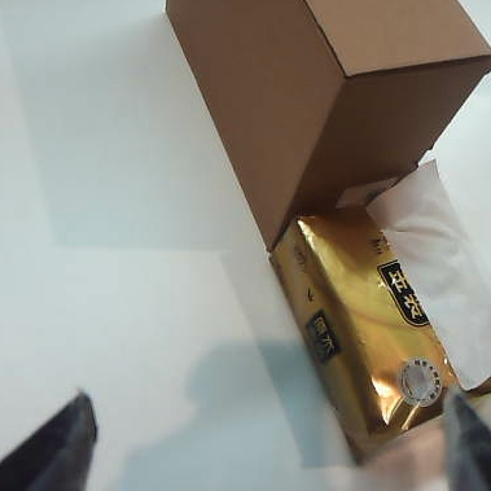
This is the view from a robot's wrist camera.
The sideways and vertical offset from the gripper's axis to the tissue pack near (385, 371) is 0.039 m right and 0.160 m down.
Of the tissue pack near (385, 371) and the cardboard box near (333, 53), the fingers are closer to the cardboard box.
